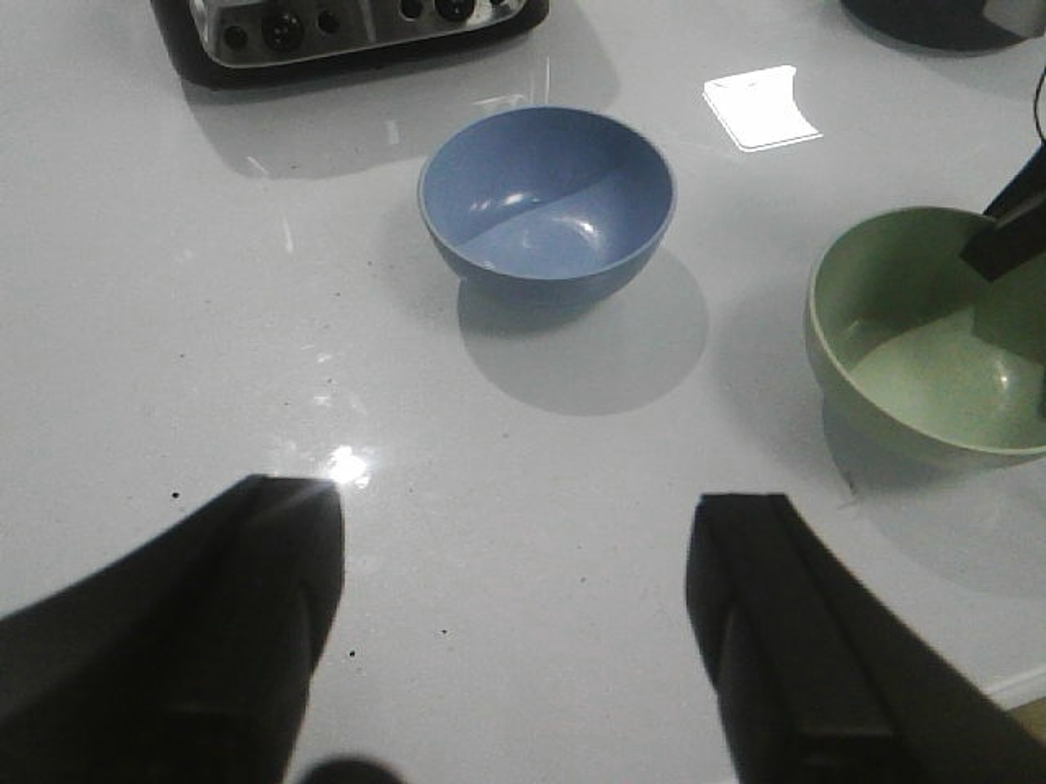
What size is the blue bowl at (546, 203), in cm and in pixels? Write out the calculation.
Actual size ≈ 13.0 cm
Edges: (420, 205), (672, 205)
Apparent size = 672 - 420 = 252 px
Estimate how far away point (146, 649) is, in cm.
7.6
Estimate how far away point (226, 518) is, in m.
0.10
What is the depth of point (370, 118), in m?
0.55
